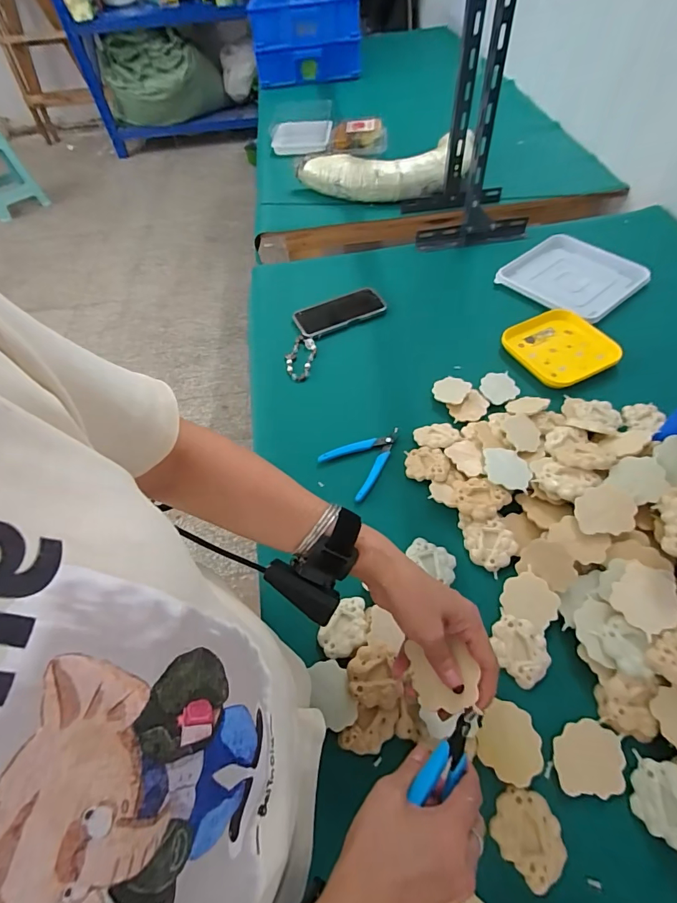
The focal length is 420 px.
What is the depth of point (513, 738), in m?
0.401
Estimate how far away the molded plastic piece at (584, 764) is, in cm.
39.4
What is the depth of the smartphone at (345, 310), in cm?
80.3
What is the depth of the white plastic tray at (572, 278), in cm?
80.9
